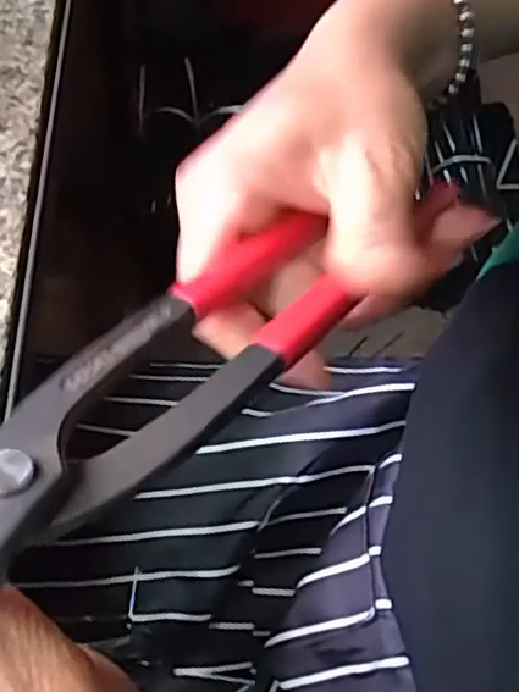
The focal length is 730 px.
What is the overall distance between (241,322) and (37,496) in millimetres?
89

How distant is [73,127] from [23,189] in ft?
2.111

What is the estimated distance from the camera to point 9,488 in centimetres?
13.3

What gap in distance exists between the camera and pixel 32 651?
0.144m

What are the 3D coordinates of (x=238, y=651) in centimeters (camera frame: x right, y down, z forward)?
(-1.5, 17.8, 45.9)

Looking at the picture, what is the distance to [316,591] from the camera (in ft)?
1.318

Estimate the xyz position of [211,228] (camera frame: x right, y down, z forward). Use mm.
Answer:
(-14, -34, 208)

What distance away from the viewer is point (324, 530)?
45.9 centimetres

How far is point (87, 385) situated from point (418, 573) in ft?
0.721

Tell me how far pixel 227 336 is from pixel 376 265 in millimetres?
50

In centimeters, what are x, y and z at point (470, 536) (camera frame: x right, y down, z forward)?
(7.9, 7.1, 30.3)

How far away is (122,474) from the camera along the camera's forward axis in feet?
0.491

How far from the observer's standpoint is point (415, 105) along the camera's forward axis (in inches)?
8.55

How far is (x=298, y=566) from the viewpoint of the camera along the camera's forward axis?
462mm

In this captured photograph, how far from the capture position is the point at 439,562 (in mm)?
320

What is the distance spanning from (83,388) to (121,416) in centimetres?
1.1

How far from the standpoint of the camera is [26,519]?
13.2 centimetres

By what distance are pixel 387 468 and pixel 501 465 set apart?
11.0 centimetres
